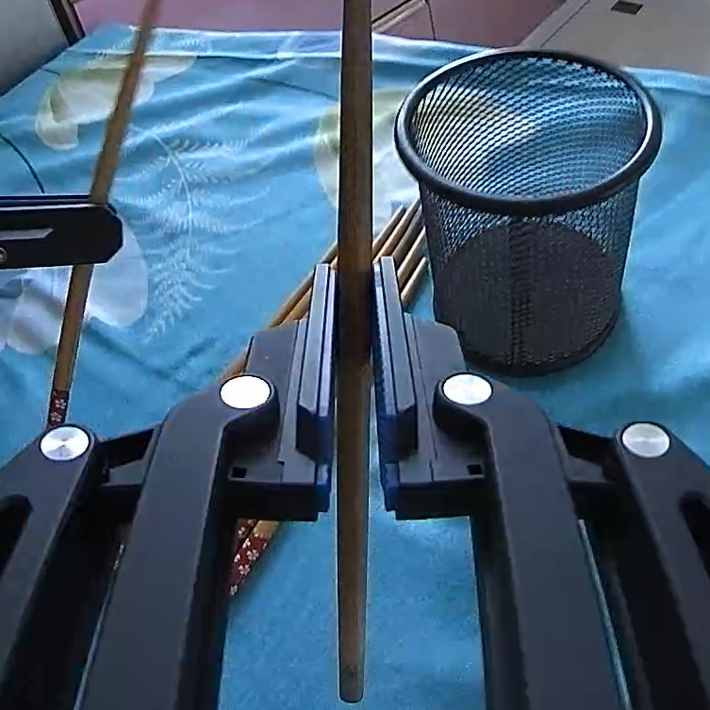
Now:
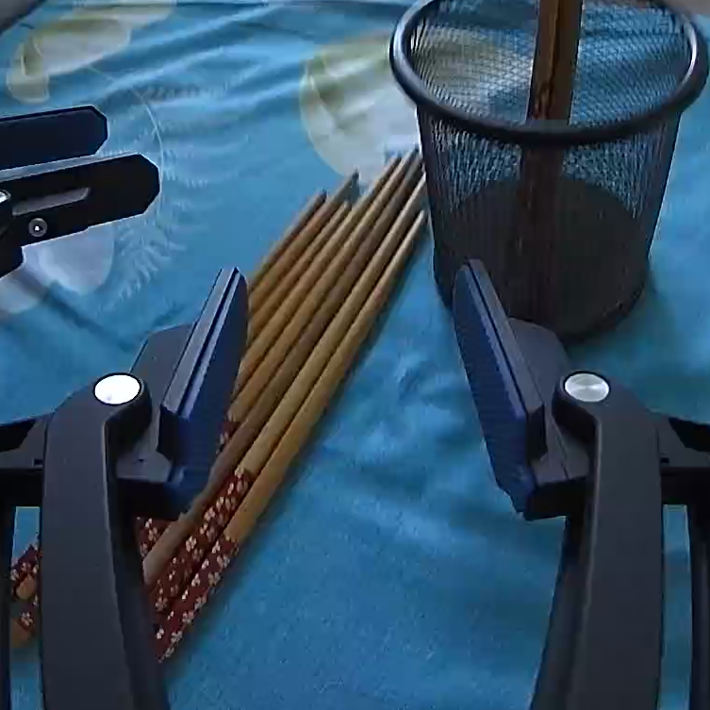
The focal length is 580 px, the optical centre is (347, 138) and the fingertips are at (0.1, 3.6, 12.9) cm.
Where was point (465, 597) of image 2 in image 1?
[456, 583]
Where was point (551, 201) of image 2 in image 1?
[527, 250]
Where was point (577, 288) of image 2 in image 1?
[553, 324]
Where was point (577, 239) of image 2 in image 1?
[551, 282]
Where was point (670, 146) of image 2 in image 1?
[632, 204]
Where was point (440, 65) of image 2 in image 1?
[442, 125]
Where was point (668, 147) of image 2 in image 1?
[630, 205]
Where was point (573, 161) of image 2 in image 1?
[546, 219]
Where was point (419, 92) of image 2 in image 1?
[416, 167]
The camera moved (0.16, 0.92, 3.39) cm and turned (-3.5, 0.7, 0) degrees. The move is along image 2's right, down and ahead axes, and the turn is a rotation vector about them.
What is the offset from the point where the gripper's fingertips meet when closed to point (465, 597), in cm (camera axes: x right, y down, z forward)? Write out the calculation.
Same point in image 1: (456, 583)
Lens distortion: significant, but it mostly cancels in the depth
Without the rotation = (456, 583) rotated by (3.5, -0.7, 0) degrees = (444, 528)
Parallax in y = 528 - 597 = -69 px
Pixels from centre = 528 - 138 = 390 px
Depth = (focal length * move down - pixels from centre * move ahead) / parallax = (580 * 0.92 - 390 * 3.39) / (-69) = (533.6 - 1322.1) / (-69) = -788.5 / (-69) = 11.4 cm
Right of the camera ~ 3.1 cm
Down from the camera ~ 12.0 cm
Offset = (right, down, depth) - fingertips = (3.1, 12.0, 11.4) - (0.1, 3.6, 12.9) = (3.0, 8.4, -1.5) cm
If I closed now, would that point be between the fingertips? no
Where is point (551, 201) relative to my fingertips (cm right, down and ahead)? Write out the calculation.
Same point in image 1: (527, 250)
Lens distortion: small
Without the rotation = (527, 250) rotated by (3.5, -0.7, 0) degrees = (518, 213)
Parallax in x = 518 - 551 = -33 px
Pixels from centre = 518 - 347 = 171 px
Depth = (focal length * move right - pixels from centre * move ahead) / parallax = (580 * 0.16 - 171 * 3.39) / (-33) = (92.8 - 579.69) / (-33) = -486.89 / (-33) = 14.8 cm
Right of the camera ~ 5.5 cm
Down from the camera ~ 1.7 cm
Offset = (right, down, depth) - fingertips = (5.5, 1.7, 14.8) - (0.1, 3.6, 12.9) = (5.4, -1.9, 1.9) cm
If I closed now, would that point be between the fingertips? no
